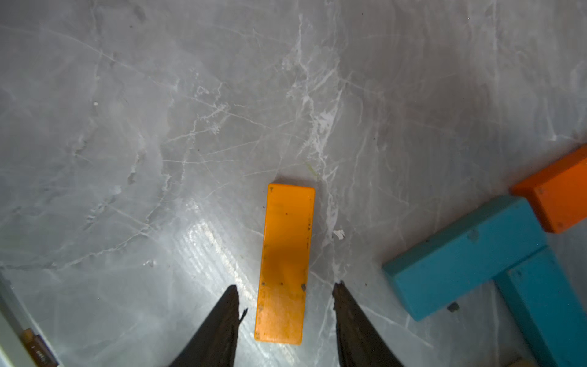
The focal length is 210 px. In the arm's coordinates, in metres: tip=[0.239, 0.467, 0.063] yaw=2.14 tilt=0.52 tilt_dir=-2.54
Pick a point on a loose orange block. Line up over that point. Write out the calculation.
Loose orange block: at (286, 263)
Going straight down, the gripper lands at: (289, 274)
Gap right in the image ≈ -0.002 m
Gap up in the image ≈ 0.006 m
Image right, in the arm's axes = (cos(yaw), sin(yaw)) = (cos(2.14), sin(2.14)) = (-0.539, 0.842)
Image up, in the arm's axes = (-sin(yaw), cos(yaw)) = (-0.842, -0.539)
Move = gap right × image right + gap up × image up = -0.002 × (-0.539, 0.842) + 0.006 × (-0.842, -0.539) = (-0.004, -0.005) m
Target = tip + move = (0.239, 0.467) + (-0.004, -0.005) = (0.235, 0.462) m
Length of the move = √((-0.004)² + (-0.005)²) = 0.006 m
Lined up before the move (within 0.02 m)? 0.006 < 0.02, so yes
